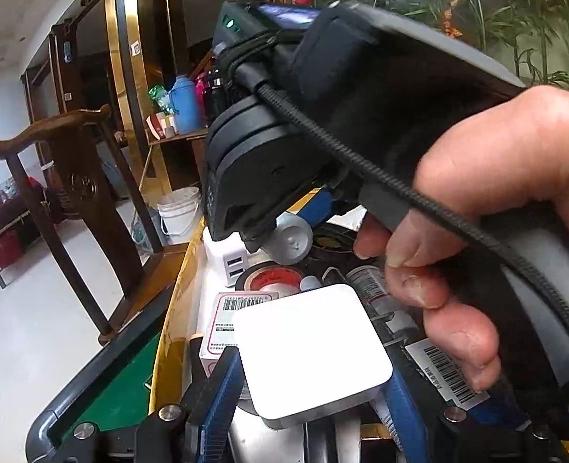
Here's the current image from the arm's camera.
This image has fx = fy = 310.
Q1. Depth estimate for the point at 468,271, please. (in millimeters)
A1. Approximately 75 millimeters.

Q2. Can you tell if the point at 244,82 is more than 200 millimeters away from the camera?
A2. No.

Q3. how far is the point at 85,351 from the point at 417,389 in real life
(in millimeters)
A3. Approximately 1707 millimeters.

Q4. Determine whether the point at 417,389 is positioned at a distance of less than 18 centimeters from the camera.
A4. Yes.

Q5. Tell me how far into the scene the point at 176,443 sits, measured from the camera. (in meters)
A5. Approximately 0.062 meters.

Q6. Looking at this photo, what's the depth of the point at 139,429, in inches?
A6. Approximately 2.5 inches.

